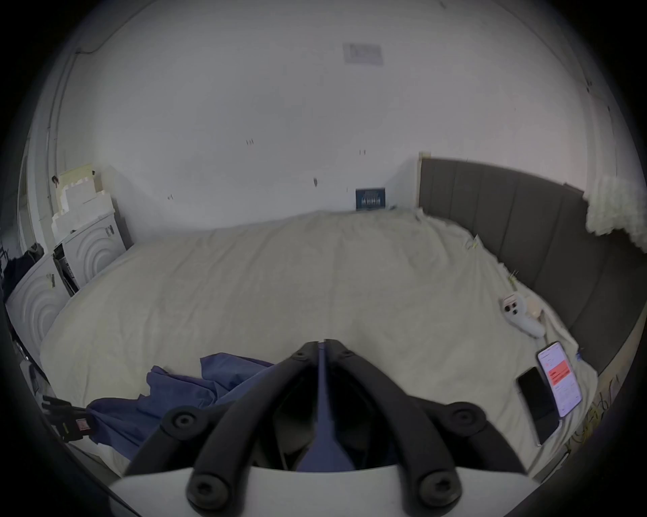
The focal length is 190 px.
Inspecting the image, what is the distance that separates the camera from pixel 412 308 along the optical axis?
360 millimetres

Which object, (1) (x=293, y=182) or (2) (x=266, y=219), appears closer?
(1) (x=293, y=182)

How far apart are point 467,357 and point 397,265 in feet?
0.982

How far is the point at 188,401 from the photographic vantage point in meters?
0.197

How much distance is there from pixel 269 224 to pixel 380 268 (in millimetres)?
651

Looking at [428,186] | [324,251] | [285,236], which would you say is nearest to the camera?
[324,251]

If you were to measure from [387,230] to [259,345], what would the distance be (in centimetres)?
60.1

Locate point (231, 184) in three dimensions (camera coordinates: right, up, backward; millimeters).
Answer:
(-539, 433, -977)

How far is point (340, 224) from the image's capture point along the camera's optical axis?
822mm

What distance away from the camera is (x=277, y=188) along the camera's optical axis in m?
1.012

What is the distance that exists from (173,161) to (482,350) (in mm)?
1592

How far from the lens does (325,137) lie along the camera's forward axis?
0.892m

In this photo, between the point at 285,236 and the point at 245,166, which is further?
the point at 245,166

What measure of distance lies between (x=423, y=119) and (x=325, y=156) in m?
0.635

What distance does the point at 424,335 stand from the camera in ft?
0.987

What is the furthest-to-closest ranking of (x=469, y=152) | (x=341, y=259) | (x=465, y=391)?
(x=469, y=152) → (x=341, y=259) → (x=465, y=391)

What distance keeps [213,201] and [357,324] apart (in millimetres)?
1104

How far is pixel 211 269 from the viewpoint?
580 mm

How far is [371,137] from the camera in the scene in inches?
35.16

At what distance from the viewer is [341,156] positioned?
3.095ft

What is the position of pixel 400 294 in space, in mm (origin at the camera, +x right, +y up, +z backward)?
(171, -79, -400)

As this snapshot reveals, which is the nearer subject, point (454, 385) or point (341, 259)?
point (454, 385)

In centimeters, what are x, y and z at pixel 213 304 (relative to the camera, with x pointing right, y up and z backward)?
(-27.8, -11.5, -42.3)
